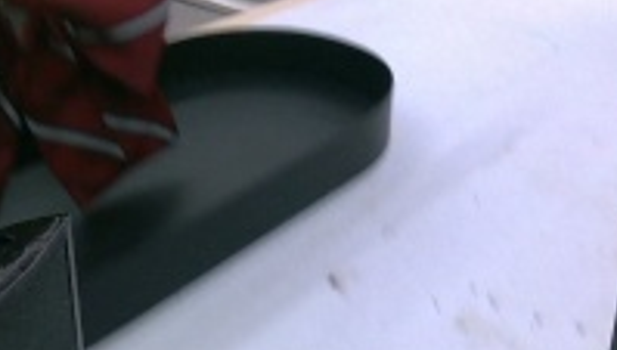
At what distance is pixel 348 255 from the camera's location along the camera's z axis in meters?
0.278

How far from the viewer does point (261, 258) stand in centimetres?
27.6

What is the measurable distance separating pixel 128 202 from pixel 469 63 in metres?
0.248

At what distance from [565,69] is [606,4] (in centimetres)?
14.6

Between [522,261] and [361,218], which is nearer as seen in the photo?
[522,261]

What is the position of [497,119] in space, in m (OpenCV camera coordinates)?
(0.104, -0.030, 0.380)

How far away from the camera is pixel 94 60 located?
0.274 metres

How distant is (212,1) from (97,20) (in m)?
2.483

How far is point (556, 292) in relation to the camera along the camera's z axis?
10.11 inches

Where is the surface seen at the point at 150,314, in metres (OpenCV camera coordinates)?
(-0.060, 0.053, 0.248)

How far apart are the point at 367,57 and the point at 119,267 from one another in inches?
8.21

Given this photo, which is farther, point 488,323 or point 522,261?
point 522,261

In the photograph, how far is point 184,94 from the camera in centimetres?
41.2

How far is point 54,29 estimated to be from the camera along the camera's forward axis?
0.895 ft

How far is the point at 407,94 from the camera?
41.1 cm

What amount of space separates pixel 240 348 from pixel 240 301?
0.025 m

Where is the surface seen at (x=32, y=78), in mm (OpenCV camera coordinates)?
(-114, -40, 277)

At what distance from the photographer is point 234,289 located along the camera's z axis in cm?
26.0

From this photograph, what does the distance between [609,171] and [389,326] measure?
0.157 m

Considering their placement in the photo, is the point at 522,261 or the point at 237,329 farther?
the point at 522,261

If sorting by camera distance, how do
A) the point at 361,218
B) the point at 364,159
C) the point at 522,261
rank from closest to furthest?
the point at 522,261 < the point at 361,218 < the point at 364,159

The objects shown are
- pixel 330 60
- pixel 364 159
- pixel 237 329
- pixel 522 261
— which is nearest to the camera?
pixel 237 329

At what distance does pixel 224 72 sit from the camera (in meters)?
0.424
